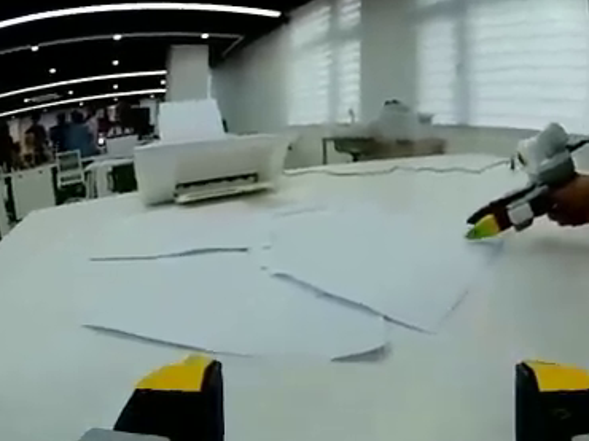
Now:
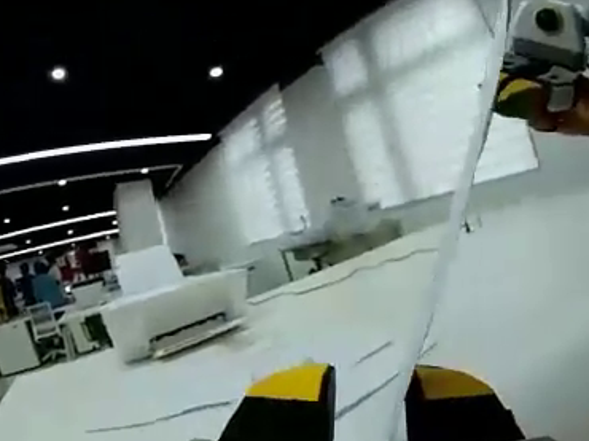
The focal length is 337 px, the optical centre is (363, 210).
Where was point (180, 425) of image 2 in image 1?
[187, 264]
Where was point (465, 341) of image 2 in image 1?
[490, 254]
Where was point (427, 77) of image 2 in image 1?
[513, 12]
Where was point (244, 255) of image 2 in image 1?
[286, 133]
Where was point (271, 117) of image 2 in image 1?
[345, 8]
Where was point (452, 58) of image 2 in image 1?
[543, 3]
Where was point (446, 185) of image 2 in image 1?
[501, 119]
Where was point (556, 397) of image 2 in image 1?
[568, 330]
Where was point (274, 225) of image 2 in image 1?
[322, 112]
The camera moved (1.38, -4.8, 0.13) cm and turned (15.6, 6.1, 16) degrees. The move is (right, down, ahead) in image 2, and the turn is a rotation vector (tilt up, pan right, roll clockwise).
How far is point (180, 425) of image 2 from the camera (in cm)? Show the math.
Same point in image 1: (187, 264)
Lens distortion: too large to triangulate
Estimated depth ≈ 32.3 cm
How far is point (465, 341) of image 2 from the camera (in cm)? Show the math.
Same point in image 1: (490, 254)
Lens distortion: too large to triangulate
Estimated depth ≈ 42.0 cm
